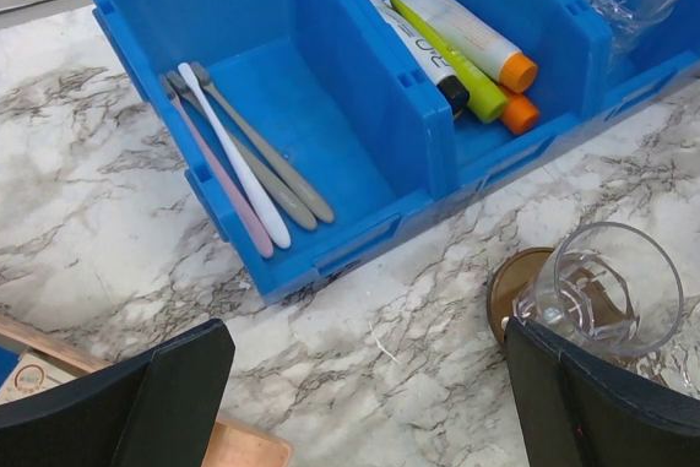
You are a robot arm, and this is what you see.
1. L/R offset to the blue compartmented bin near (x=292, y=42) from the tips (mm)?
left by 80 mm
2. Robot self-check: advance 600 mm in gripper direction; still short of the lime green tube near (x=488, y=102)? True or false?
false
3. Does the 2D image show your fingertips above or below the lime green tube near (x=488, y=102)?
below
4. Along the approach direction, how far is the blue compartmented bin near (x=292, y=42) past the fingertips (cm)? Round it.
36 cm
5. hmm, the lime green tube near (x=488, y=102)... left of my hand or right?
right
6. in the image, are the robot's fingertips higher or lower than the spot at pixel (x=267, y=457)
higher
